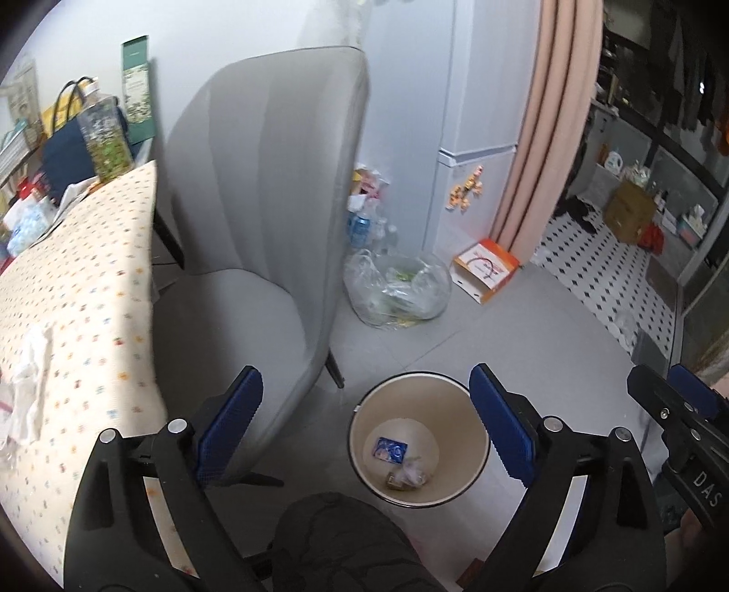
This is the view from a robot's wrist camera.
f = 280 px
Comparing the grey chair at (273, 191) and the pale scrap at (412, 472), the more distant object is the pale scrap.
The estimated depth of the spot at (205, 439) from the camera is 6.3cm.
Seen from the camera, the blue packet at (390, 449) lies at a depth of 58.5cm.
